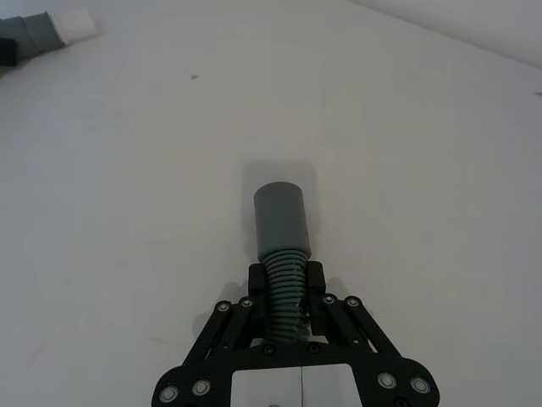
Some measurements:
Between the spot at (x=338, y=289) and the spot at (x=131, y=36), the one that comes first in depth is the spot at (x=338, y=289).
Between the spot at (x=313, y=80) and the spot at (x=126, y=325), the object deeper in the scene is the spot at (x=313, y=80).
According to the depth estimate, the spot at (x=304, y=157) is 22 cm from the camera.
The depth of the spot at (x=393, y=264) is 19 cm.
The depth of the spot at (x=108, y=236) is 19 cm.
